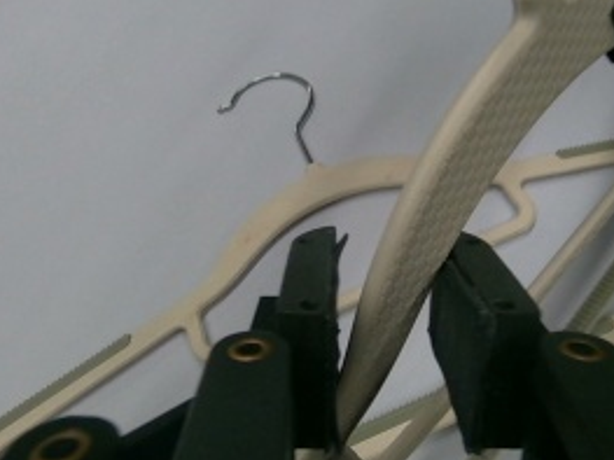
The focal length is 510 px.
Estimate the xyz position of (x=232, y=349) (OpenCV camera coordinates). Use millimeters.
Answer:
(-10, 17, 72)

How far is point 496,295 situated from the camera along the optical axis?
7.6 centimetres

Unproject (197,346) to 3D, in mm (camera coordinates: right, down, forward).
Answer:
(-44, 48, 208)

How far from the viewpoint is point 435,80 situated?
26.6 centimetres

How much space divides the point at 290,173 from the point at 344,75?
7.1 cm

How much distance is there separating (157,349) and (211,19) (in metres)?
0.219

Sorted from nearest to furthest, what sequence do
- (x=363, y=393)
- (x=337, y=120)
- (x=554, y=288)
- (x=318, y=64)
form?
(x=363, y=393) < (x=554, y=288) < (x=337, y=120) < (x=318, y=64)

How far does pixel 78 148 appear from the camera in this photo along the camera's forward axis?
290 mm

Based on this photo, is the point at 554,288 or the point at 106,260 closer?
the point at 554,288

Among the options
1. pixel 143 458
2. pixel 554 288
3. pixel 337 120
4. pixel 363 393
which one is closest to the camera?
pixel 143 458

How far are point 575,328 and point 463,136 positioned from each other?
14.2cm

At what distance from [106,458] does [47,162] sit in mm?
267

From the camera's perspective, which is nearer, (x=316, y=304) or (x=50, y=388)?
(x=316, y=304)

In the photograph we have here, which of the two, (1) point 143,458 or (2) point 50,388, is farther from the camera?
(2) point 50,388

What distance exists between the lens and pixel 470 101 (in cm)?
7.6

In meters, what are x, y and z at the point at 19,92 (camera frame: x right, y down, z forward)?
(-0.180, -0.086, 0.327)

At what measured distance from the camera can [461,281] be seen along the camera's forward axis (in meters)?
0.082

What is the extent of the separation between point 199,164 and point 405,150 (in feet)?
0.344

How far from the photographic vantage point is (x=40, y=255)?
25.3 cm

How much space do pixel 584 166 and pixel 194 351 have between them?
0.186m

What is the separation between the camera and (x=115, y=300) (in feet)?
0.757

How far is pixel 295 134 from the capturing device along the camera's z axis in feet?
0.862

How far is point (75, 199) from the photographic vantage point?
0.269 meters
